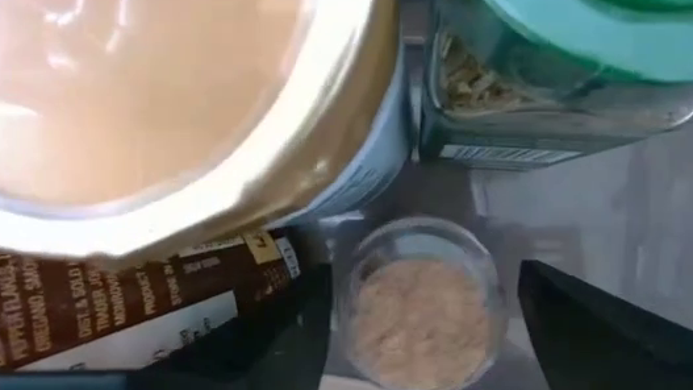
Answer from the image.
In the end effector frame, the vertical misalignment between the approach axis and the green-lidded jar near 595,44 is 0.056 metres up.
